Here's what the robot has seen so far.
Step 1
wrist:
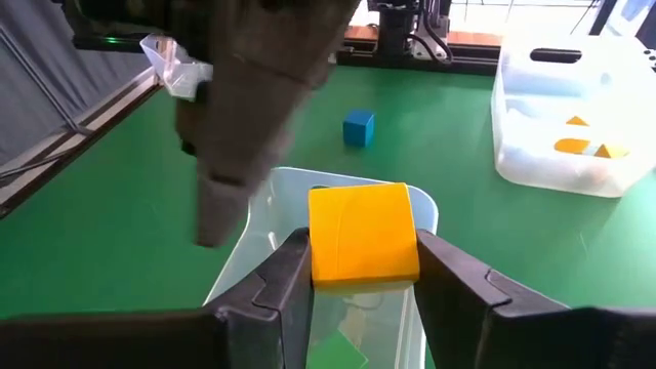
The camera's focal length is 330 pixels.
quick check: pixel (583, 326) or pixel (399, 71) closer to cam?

pixel (583, 326)

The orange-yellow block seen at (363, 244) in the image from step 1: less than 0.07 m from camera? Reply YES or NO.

NO

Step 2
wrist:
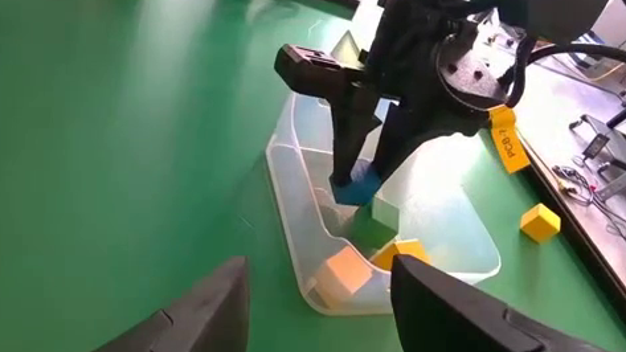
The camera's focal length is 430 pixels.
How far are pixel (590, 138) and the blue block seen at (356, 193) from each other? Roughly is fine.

about 3.77 m

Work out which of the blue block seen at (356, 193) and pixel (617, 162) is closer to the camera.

the blue block seen at (356, 193)

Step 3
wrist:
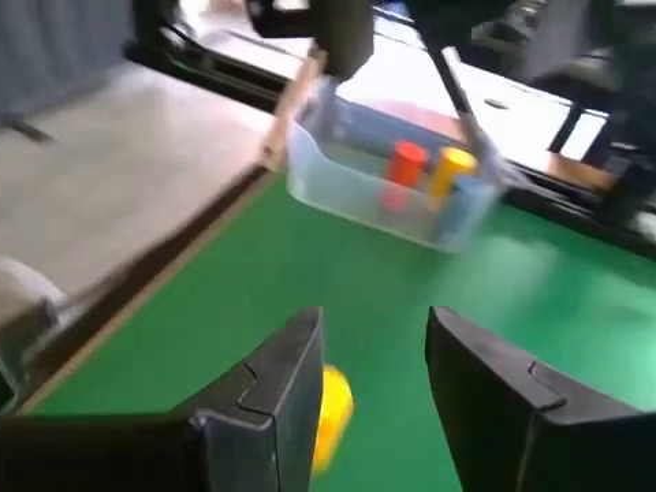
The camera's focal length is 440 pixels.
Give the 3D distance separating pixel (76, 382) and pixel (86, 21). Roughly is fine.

about 2.24 m

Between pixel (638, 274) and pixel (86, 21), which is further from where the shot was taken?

pixel (86, 21)

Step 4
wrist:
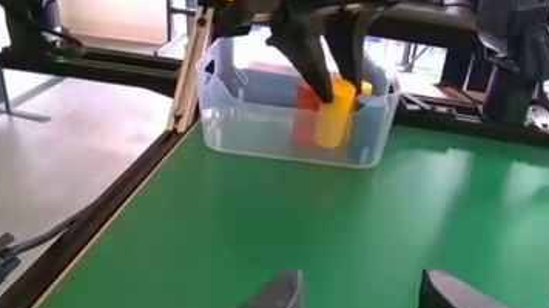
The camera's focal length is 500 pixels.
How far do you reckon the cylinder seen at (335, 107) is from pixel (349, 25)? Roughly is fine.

about 0.08 m

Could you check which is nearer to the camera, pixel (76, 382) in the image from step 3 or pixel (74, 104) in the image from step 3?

pixel (76, 382) in the image from step 3

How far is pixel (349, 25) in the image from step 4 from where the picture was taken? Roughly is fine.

about 0.49 m

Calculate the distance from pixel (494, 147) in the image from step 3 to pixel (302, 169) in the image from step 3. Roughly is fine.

about 0.19 m

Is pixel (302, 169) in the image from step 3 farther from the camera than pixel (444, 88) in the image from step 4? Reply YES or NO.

NO

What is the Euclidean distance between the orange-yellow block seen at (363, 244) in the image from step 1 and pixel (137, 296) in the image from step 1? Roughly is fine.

about 0.26 m

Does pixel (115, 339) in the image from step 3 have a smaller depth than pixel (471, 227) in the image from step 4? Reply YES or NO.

YES

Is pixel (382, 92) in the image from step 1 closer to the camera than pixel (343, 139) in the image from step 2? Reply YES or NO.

NO

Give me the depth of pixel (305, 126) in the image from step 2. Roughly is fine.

about 0.41 m

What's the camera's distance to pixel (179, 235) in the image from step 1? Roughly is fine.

about 0.32 m

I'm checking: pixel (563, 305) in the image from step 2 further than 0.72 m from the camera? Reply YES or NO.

NO

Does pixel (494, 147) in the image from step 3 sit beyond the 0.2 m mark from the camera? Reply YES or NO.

YES

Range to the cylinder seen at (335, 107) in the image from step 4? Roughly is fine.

about 0.48 m

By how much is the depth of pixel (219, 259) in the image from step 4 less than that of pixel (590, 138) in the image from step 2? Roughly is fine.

3.12 m

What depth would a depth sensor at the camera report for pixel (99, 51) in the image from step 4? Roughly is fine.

about 0.70 m

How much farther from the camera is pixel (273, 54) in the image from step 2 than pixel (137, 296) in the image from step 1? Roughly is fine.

0.25 m

